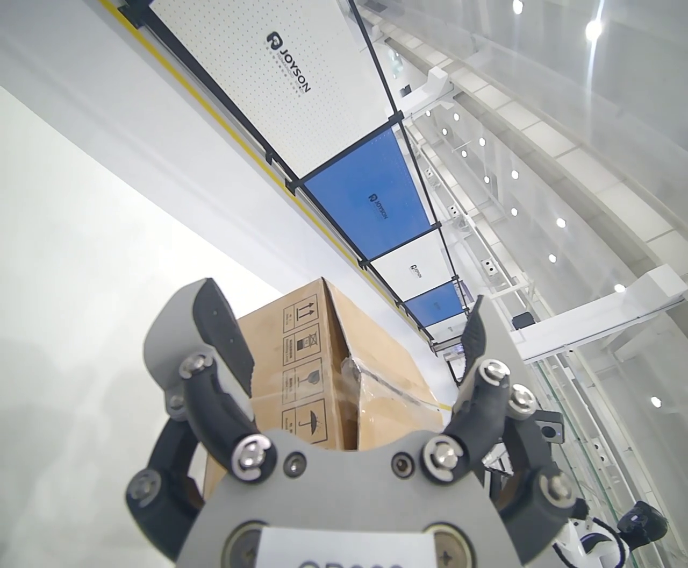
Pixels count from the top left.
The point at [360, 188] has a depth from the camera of 101 in.
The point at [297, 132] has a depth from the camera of 81 in.
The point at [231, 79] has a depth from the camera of 67 in.
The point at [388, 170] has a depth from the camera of 97 in.
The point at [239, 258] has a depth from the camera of 54 in.
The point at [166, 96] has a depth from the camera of 54 in.
